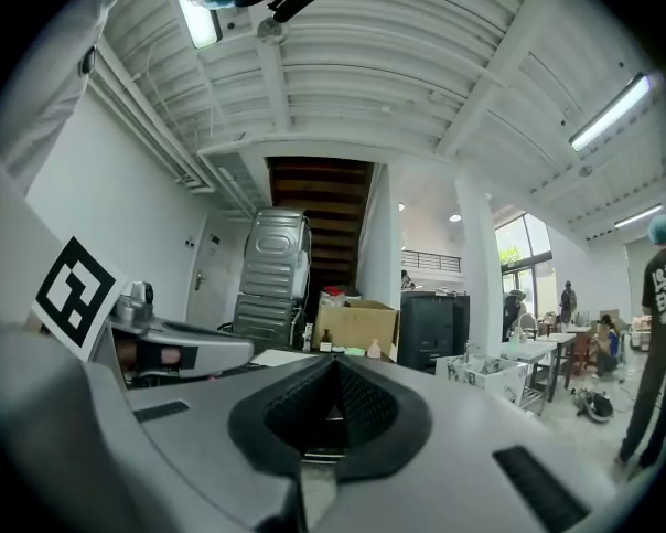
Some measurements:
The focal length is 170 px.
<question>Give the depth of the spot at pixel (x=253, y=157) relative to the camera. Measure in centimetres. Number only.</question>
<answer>163.9</answer>
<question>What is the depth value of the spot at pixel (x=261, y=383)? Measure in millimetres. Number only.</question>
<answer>59</answer>
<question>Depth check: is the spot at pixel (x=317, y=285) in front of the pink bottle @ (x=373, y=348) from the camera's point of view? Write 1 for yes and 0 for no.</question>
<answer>0</answer>
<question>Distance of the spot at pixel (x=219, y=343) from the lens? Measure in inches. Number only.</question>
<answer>4.5</answer>
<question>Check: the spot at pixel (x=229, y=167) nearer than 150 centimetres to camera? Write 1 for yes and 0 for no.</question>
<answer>0</answer>
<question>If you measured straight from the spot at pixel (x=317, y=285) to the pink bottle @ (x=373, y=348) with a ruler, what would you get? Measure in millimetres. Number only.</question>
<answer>2336</answer>
